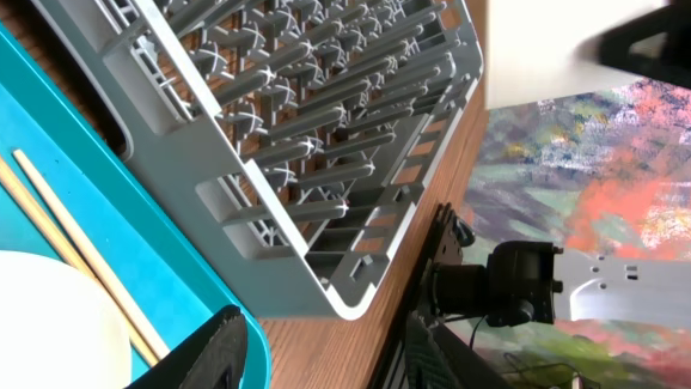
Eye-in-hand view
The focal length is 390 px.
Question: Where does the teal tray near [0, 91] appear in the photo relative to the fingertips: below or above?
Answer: The teal tray near [0, 91] appears above the fingertips in the photo.

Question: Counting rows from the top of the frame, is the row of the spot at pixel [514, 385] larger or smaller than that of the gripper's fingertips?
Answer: The row number is larger for the spot at pixel [514, 385].

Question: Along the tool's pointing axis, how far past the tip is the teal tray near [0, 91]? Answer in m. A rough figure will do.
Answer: About 0.14 meters.

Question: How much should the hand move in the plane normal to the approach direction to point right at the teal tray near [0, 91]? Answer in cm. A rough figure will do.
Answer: Move 18 centimeters to the left and 3 centimeters up.

